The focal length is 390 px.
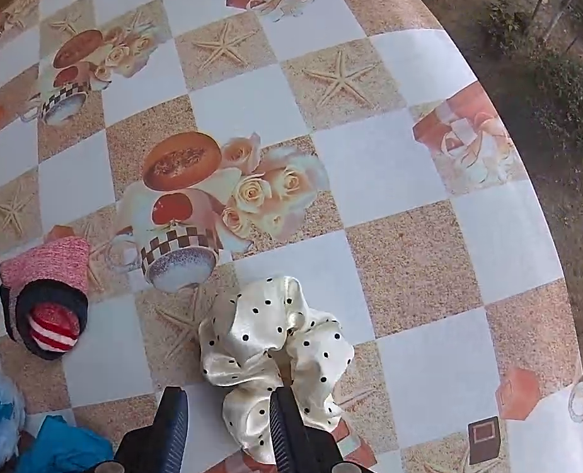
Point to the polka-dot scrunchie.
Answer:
[275,347]

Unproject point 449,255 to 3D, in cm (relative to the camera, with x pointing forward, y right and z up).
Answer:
(21.0, 9.1, -0.8)

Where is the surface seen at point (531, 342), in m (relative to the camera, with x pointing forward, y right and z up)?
(0.191, 0.143, -0.054)

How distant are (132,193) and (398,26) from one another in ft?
0.737

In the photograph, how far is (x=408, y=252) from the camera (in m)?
0.213

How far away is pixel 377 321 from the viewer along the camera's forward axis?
0.206 m

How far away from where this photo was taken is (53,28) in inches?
11.73

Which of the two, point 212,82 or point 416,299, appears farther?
point 212,82

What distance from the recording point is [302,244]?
221mm

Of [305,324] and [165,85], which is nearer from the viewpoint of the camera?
[305,324]

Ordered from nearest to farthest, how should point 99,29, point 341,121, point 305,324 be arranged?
point 305,324, point 341,121, point 99,29

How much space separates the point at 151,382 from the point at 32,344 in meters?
0.080

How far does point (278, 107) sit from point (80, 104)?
160 mm

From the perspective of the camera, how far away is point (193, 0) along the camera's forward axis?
279mm

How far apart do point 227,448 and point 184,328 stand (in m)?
0.076

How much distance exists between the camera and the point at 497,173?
0.217 metres

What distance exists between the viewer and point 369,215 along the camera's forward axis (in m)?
0.221

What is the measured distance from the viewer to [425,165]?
0.734 feet
